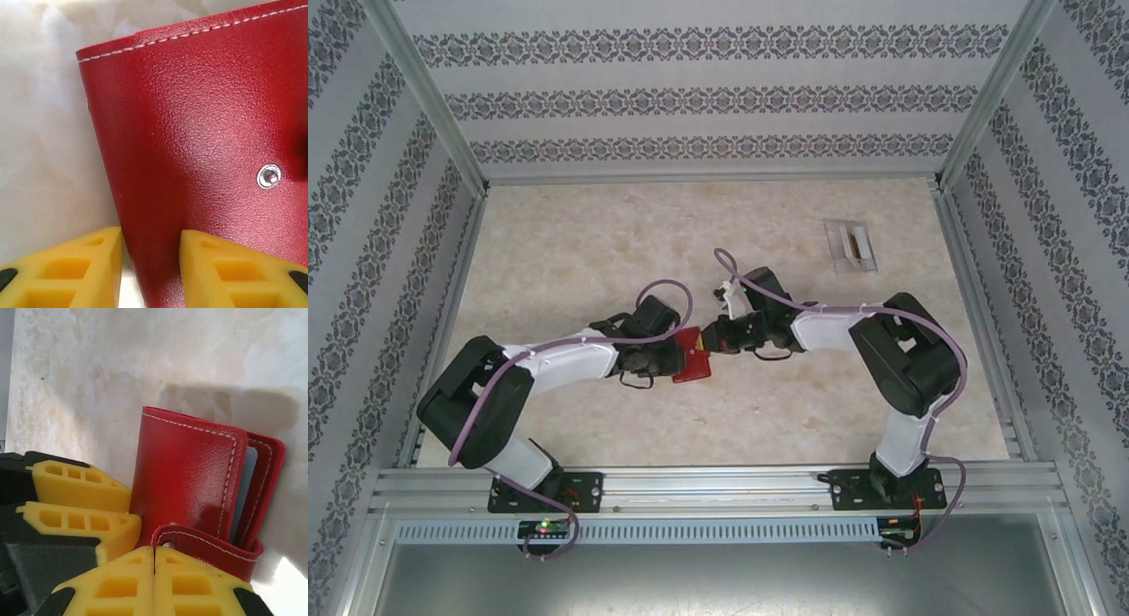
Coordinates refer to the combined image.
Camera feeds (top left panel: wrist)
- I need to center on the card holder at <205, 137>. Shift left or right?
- Looks like right.
